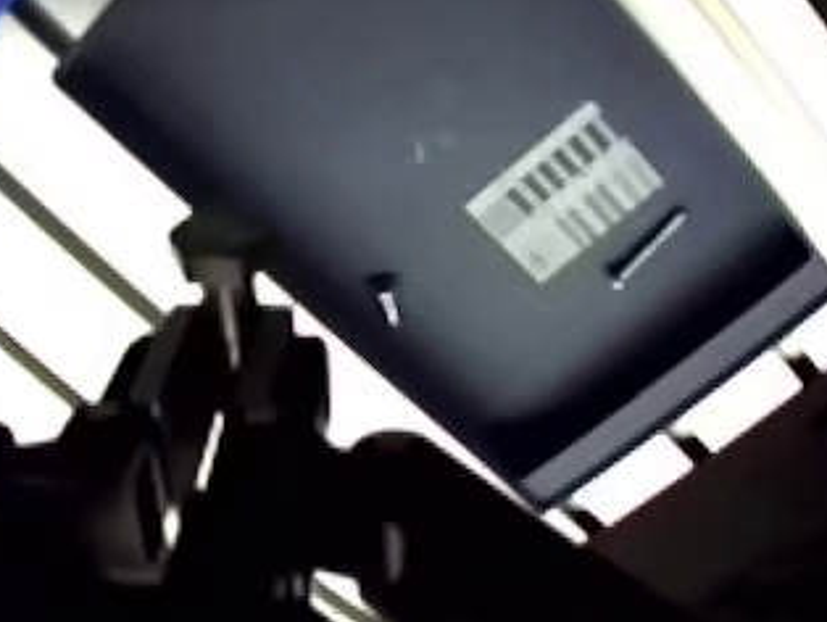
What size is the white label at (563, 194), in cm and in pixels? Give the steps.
Physical size: about 5.0 cm
Endpoints: (503, 246), (628, 140)
Apparent size = sqrt((628 - 503)^2 + (246 - 140)^2) = 164 px
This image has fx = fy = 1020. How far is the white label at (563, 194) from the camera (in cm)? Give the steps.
Distance from the camera = focal length * physical size / apparent size = 1020 * 5.0 / 164 = 31.1 cm
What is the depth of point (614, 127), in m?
0.29
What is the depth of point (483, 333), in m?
0.33
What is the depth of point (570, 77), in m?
0.29
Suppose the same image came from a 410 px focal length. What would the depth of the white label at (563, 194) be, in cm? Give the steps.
Distance from the camera = focal length * physical size / apparent size = 410 * 5.0 / 164 = 12.5 cm
